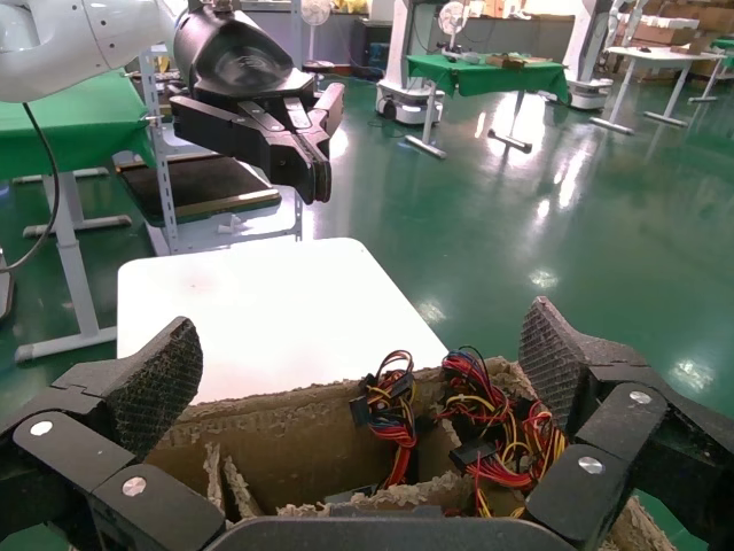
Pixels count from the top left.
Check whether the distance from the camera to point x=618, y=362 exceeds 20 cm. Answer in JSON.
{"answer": false}
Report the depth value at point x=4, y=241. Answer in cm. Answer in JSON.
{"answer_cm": 224.2}
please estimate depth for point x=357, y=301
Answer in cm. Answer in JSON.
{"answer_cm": 101.7}
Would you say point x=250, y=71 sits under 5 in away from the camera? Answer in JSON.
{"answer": false}
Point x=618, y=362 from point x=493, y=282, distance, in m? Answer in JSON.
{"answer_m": 2.351}
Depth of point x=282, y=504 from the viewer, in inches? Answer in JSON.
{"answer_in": 20.0}
